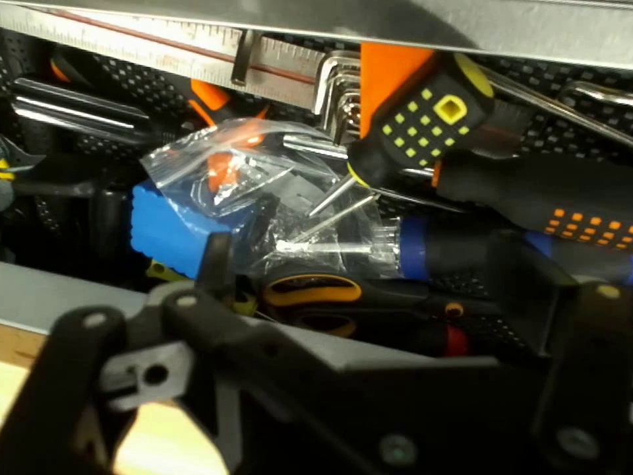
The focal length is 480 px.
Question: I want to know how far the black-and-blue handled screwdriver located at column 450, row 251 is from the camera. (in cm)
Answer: About 24.0 centimetres

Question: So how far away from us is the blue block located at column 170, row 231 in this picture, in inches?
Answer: About 10.5 inches

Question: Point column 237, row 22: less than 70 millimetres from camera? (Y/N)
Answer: N

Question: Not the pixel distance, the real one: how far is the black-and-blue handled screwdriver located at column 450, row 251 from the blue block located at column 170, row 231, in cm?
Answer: About 15.1 centimetres

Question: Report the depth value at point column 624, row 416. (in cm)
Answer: About 7.9 centimetres

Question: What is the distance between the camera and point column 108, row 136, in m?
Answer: About 0.238 metres

